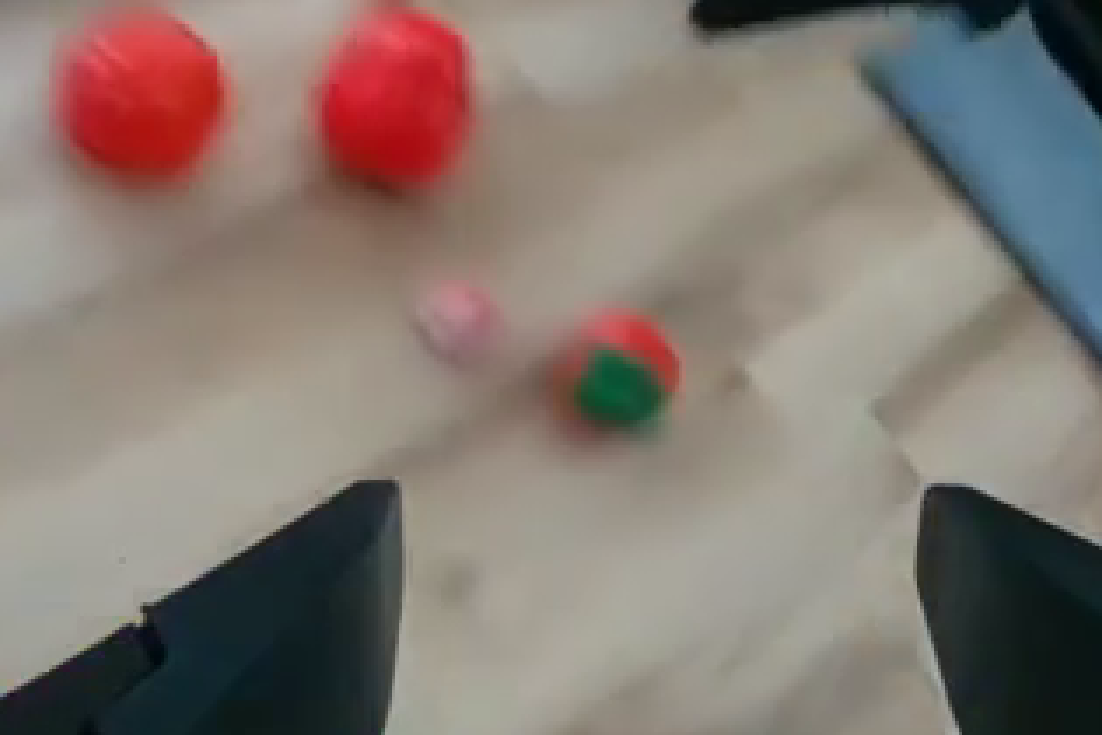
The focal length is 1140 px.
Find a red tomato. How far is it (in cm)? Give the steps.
Location: (138, 71)
Opposite edges: (139, 8), (139, 180)
Apparent span = 180 - 8 = 172 px
True span ~ 5.5 cm
Depth = focal length * true span / apparent span = 1140 * 5.5 / 172 = 36.5 cm
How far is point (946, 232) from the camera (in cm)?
54.7
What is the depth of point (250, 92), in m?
0.420
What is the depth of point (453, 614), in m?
0.373
